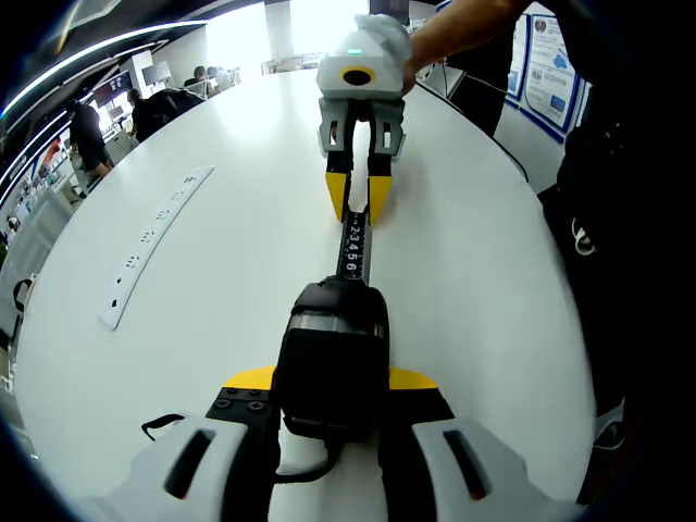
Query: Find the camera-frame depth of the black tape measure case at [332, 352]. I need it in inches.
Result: About 3.0 inches
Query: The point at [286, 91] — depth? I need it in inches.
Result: About 26.6 inches
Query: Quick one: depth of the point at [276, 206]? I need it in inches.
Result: About 9.8 inches
